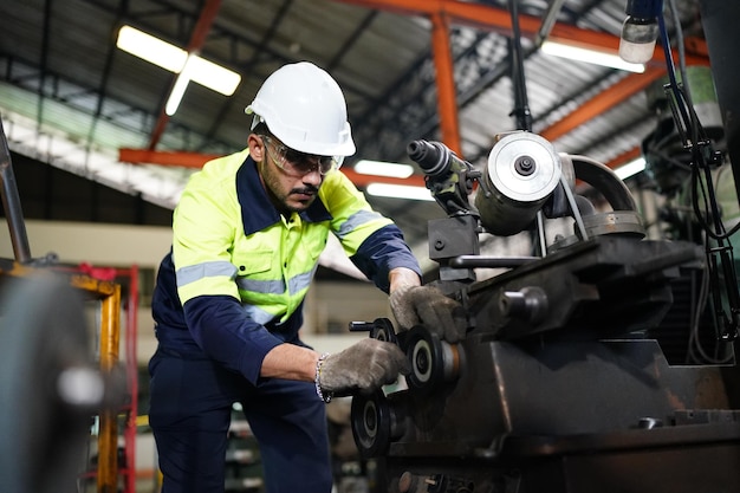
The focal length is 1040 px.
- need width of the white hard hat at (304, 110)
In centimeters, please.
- About 25.3 centimeters
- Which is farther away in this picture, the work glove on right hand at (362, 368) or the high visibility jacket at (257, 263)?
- The high visibility jacket
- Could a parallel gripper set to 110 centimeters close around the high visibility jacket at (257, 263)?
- Yes
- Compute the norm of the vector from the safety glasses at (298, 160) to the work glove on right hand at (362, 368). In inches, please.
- About 23.5 inches
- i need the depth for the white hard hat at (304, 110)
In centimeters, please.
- About 231.1 centimeters
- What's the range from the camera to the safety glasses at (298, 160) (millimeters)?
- About 2319 millimeters
